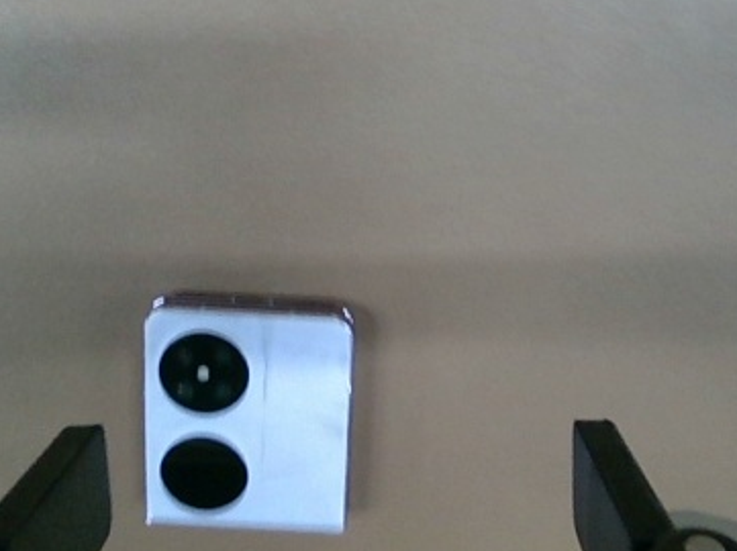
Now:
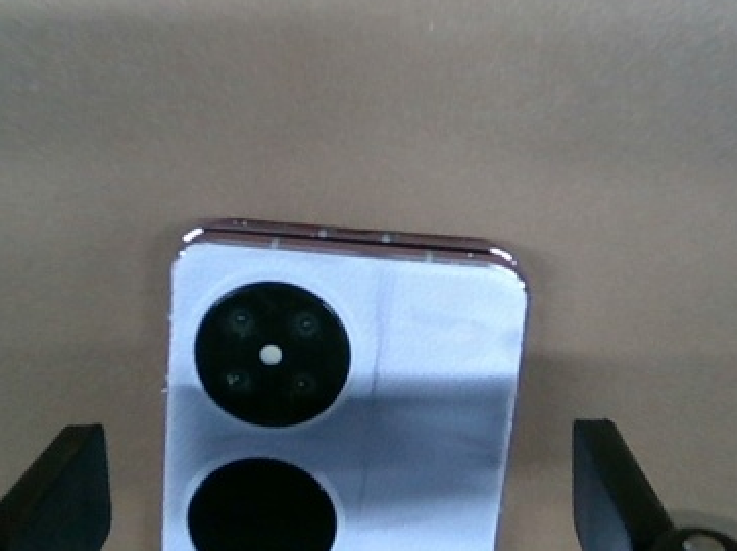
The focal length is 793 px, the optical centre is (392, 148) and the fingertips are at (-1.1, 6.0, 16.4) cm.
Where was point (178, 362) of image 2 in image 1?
[150, 378]
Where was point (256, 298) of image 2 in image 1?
[193, 341]
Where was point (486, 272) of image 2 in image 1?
[328, 324]
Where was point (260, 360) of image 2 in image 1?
[197, 375]
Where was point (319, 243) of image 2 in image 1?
[230, 309]
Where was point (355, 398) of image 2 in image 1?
[254, 399]
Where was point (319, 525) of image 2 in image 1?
[238, 475]
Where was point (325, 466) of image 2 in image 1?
[239, 439]
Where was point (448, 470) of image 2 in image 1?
[312, 441]
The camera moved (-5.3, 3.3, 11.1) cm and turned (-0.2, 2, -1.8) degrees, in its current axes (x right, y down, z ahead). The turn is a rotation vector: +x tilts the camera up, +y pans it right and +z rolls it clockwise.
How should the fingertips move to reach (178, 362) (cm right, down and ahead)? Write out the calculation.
Same point in image 1: (150, 378)
Lens distortion: small
Corrected for the turn = (150, 378) rotated by (0.2, -2, 1.8) degrees = (112, 369)
Parallax in x = 112 - 178 = -66 px
Pixels from centre = 112 - 392 = -280 px
Depth = (focal length * move right - pixels from centre * move ahead) / parallax = (793 * (-5.3) - (-280) * 11.1) / (-66) = (-4202.9 - (-3108)) / (-66) = -1094.9 / (-66) = 16.6 cm
Right of the camera = (x - centre x) * depth / focal length = (178 - 392) * 16.6 / 793 = -4.5 cm
Down from the camera = (y - centre y) * depth / focal length = (362 - 148) * 16.6 / 793 = 4.5 cm
From the fingertips = (right, down, depth) - fingertips = (-4.5, 4.5, 16.6) - (-1.1, 6.0, 16.4) = (-3.4, -1.5, 0.2) cm
Between the fingers? maybe
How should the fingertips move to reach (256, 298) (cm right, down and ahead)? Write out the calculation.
Same point in image 1: (193, 341)
Lens distortion: small
Corrected for the turn = (193, 341) rotated by (0.2, -2, 1.8) degrees = (157, 333)
Parallax in x = 157 - 256 = -99 px
Pixels from centre = 157 - 392 = -235 px
Depth = (focal length * move right - pixels from centre * move ahead) / parallax = (793 * (-5.3) - (-235) * 11.1) / (-99) = (-4202.9 - (-2608.5)) / (-99) = -1594.4 / (-99) = 16.1 cm
Right of the camera = (x - centre x) * depth / focal length = (256 - 392) * 16.1 / 793 = -2.8 cm
Down from the camera = (y - centre y) * depth / focal length = (298 - 148) * 16.1 / 793 = 3.0 cm
From the fingertips = (right, down, depth) - fingertips = (-2.8, 3.0, 16.1) - (-1.1, 6.0, 16.4) = (-1.7, -3.0, -0.3) cm
Between the fingers? no
